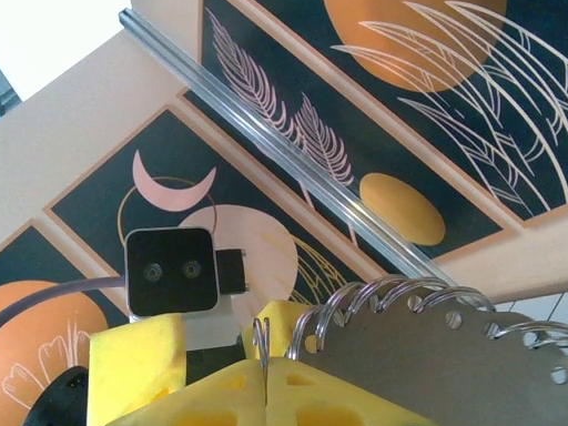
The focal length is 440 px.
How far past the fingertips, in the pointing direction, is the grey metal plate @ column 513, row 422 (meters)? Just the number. 0.031
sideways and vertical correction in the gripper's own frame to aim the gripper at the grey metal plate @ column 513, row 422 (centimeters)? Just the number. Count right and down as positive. 8.3, 5.2
